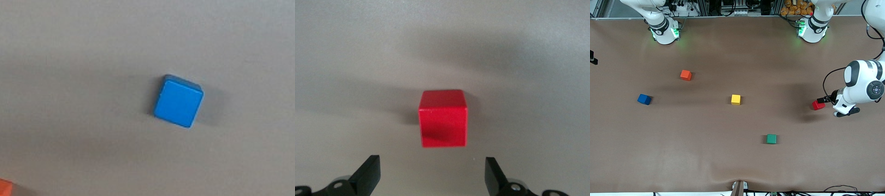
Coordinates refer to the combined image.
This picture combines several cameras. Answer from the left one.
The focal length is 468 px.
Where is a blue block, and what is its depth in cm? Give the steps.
Position in the image: (178, 101)
Edges: (158, 94), (199, 109)
Span in pixels = sqrt((199 - 158)^2 + (109 - 94)^2) = 44 px
Real span: about 5.3 cm
Distance from the camera = focal length * real span / span in pixels = 468 * 5.3 / 44 = 56.4 cm
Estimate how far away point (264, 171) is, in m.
0.644
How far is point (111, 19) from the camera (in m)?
0.605
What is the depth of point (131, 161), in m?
0.648
